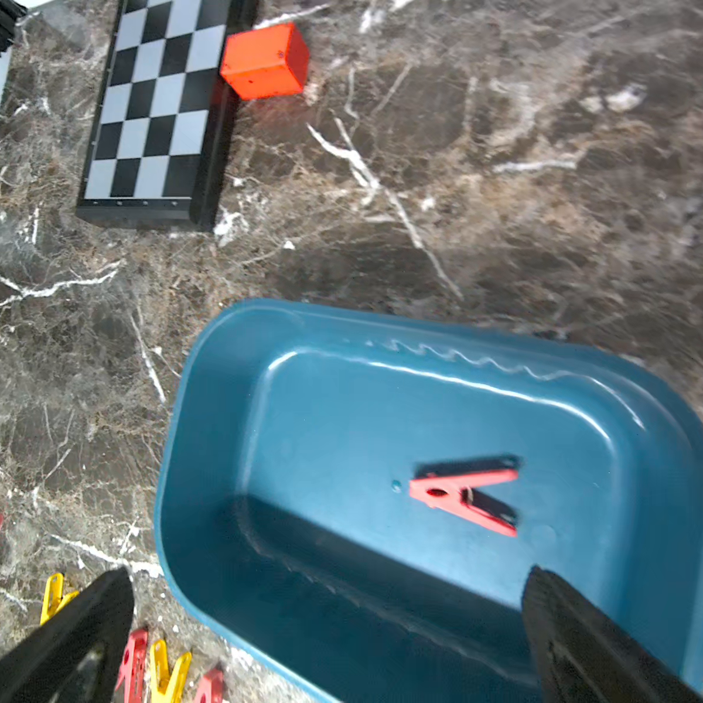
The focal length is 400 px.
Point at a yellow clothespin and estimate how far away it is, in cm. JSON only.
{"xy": [156, 657], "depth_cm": 29.1}
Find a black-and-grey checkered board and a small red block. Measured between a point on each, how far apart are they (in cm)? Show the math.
Black-and-grey checkered board: pixel (168, 47), depth ≈ 32.5 cm
Small red block: pixel (266, 57), depth ≈ 28.1 cm
Gap in the image plane ≈ 9.5 cm
Depth gap = 32.5 - 28.1 = 4.4 cm
Total distance = sqrt(gap in the image plane^2 + depth gap^2) = sqrt(9.5^2 + 4.4^2) = 10.5 cm
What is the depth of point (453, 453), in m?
0.225
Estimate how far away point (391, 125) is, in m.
0.267
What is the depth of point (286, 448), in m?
0.270
